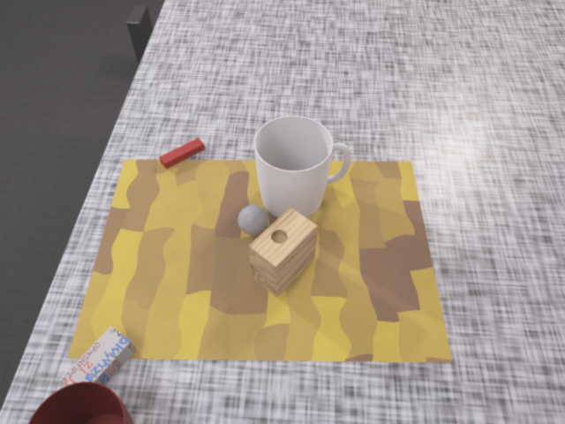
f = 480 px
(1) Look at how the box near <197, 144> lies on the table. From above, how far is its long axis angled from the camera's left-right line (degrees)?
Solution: 37
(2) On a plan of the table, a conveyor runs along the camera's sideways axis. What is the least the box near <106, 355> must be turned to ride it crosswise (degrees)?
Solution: 34
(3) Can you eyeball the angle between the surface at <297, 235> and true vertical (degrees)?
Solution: 90
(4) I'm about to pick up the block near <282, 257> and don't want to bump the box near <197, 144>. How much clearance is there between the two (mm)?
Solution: 210
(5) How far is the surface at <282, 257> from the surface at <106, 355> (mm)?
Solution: 216
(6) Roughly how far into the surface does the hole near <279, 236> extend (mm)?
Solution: 11
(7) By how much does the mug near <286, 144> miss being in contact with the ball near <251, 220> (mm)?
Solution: 12
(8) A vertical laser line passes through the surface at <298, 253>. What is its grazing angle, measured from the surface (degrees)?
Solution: 0
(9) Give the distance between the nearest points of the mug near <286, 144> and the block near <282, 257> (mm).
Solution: 27
